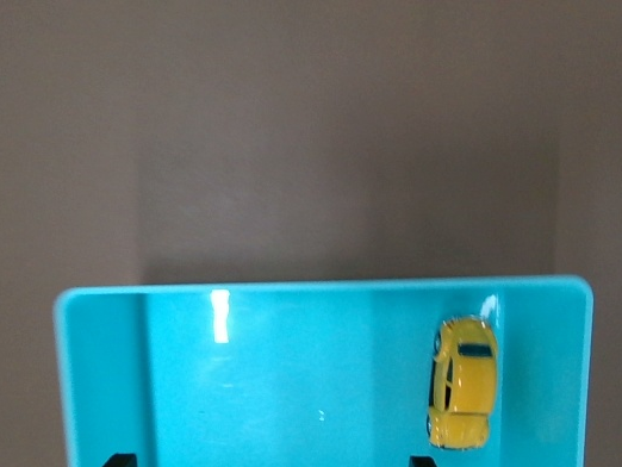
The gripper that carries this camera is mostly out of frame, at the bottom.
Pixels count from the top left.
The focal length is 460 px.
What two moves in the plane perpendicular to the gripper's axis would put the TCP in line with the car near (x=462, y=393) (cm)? 12.1 cm right and 2.4 cm down
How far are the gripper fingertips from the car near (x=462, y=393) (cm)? Approx. 20.0 cm
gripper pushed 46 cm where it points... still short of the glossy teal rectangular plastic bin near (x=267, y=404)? No
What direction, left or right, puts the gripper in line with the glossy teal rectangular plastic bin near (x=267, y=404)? Left
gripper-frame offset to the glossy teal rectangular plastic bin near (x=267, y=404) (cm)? 2.0 cm left, 5.0 cm down and 21.2 cm forward
